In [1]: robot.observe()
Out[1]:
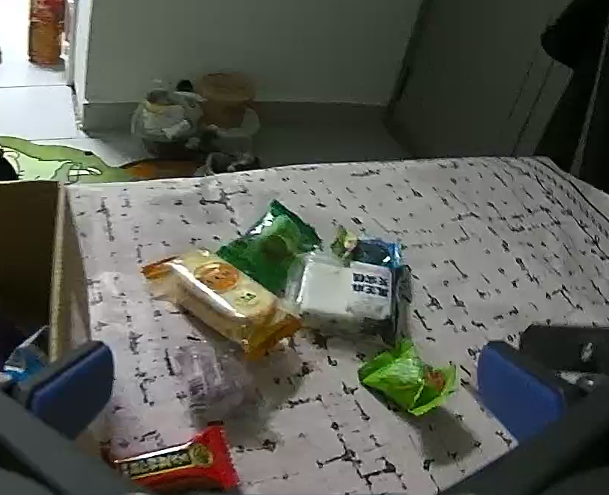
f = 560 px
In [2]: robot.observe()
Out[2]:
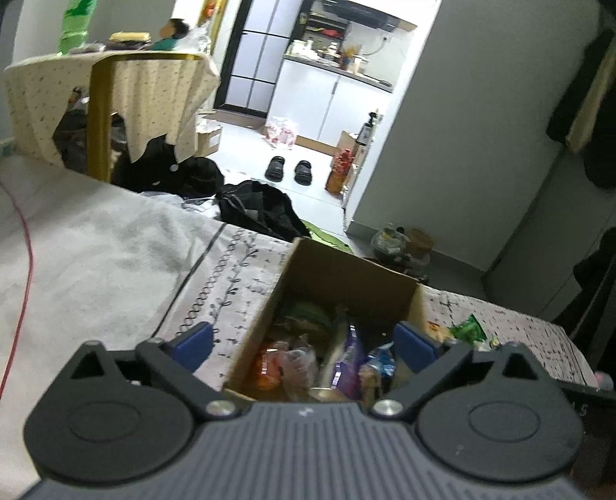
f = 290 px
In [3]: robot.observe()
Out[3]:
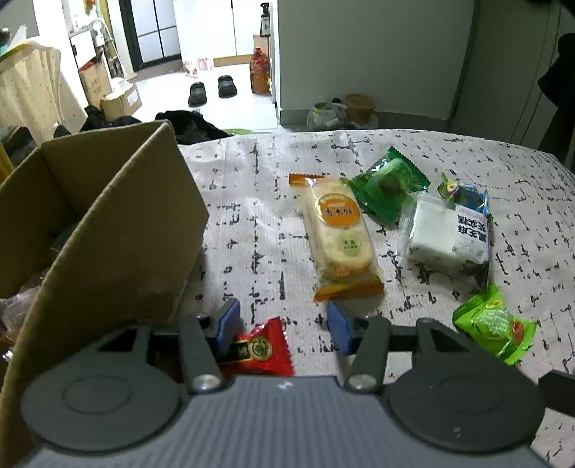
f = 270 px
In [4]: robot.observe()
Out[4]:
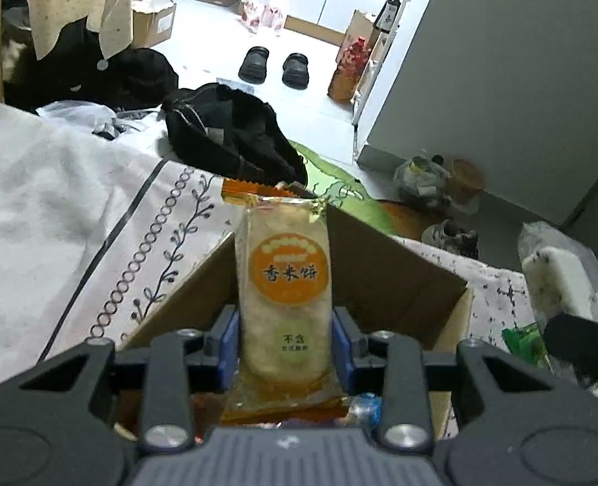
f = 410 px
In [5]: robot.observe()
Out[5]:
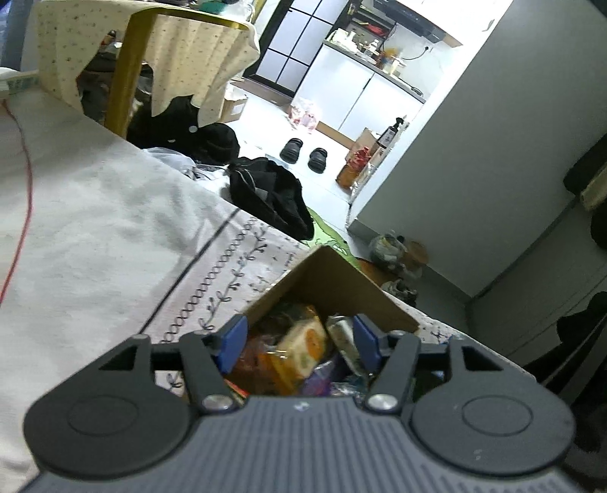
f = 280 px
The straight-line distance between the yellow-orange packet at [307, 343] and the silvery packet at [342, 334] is 44 millimeters.
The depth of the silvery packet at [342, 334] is 281 millimeters.
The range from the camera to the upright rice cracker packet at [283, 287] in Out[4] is 144 millimeters.
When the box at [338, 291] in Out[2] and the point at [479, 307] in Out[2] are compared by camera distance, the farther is the point at [479, 307] in Out[2].
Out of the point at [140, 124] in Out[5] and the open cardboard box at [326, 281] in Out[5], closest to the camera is the open cardboard box at [326, 281] in Out[5].
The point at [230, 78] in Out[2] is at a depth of 2523 millimeters.
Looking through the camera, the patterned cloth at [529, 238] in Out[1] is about 499 millimeters away.
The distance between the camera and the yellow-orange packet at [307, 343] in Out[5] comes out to 255 millimeters.
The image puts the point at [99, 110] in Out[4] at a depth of 993 millimeters.
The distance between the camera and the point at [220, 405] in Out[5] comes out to 58 millimeters.
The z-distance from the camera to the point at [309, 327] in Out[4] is 141 millimeters.
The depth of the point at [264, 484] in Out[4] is 51 millimeters.
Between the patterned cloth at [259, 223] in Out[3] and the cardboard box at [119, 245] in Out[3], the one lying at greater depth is the patterned cloth.
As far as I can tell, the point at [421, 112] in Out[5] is 1145 millimeters from the camera.
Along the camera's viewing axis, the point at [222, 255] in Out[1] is 408 millimeters out.
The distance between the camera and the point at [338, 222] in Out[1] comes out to 462 millimeters.
